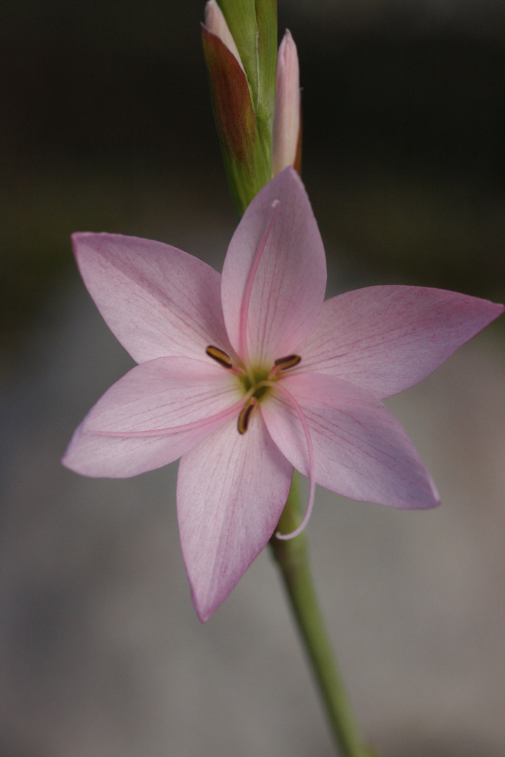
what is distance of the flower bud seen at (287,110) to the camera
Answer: 11.6cm
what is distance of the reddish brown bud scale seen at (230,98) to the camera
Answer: 10.9cm
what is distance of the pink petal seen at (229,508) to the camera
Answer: 11.1cm
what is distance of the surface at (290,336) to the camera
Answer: 11.5cm
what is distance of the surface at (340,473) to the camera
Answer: 11.0cm
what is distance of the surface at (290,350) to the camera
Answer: 11.6cm
